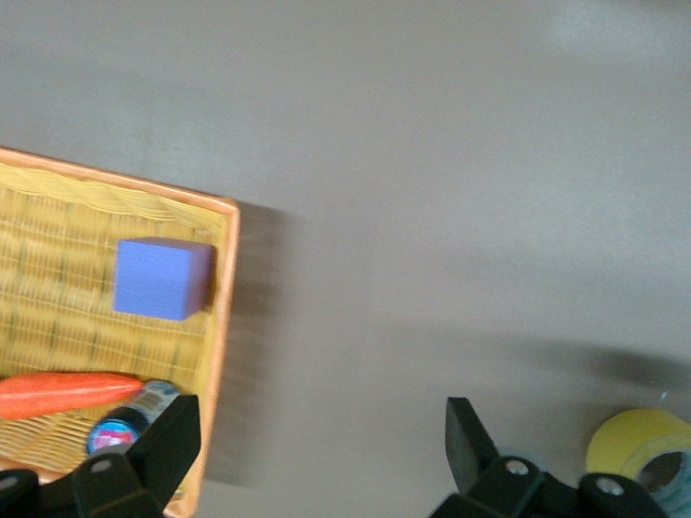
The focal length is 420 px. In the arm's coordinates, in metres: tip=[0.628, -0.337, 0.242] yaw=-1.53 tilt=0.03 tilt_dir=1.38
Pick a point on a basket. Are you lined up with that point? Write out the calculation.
Basket: pixel (66, 213)
Spot straight below the gripper: (345, 306)
Offset right in the picture ~ -0.268 m
Offset up in the picture ~ 0.098 m
Picture right, in the arm's axes = (cos(yaw), sin(yaw)) = (cos(-1.53), sin(-1.53)) = (0.041, -0.999)
Picture up, in the arm's axes = (-sin(yaw), cos(yaw)) = (0.999, 0.041)
Move = offset right * picture right + offset up * picture up = -0.268 * (0.041, -0.999) + 0.098 * (0.999, 0.041) = (0.087, 0.272) m
Goal = tip + move = (0.628, -0.337) + (0.087, 0.272) = (0.715, -0.065) m
Distance to move = sqrt(0.087**2 + 0.272**2) = 0.286 m
Lined up (within 0.02 m)? 0.286 >= 0.02, so no
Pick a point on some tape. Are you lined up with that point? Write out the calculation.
Tape: pixel (641, 445)
Spot straight below the gripper: (345, 306)
Offset right in the picture ~ 0.262 m
Offset up in the picture ~ -0.122 m
Picture right, in the arm's axes = (cos(yaw), sin(yaw)) = (cos(-1.53), sin(-1.53)) = (0.041, -0.999)
Picture up, in the arm's axes = (-sin(yaw), cos(yaw)) = (0.999, 0.041)
Move = offset right * picture right + offset up * picture up = 0.262 * (0.041, -0.999) + (-0.122) * (0.999, 0.041) = (-0.111, -0.267) m
Goal = tip + move = (0.628, -0.337) + (-0.111, -0.267) = (0.517, -0.604) m
Distance to move = sqrt((-0.111)**2 + (-0.267)**2) = 0.289 m
Lined up (within 0.02 m)? 0.289 >= 0.02, so no
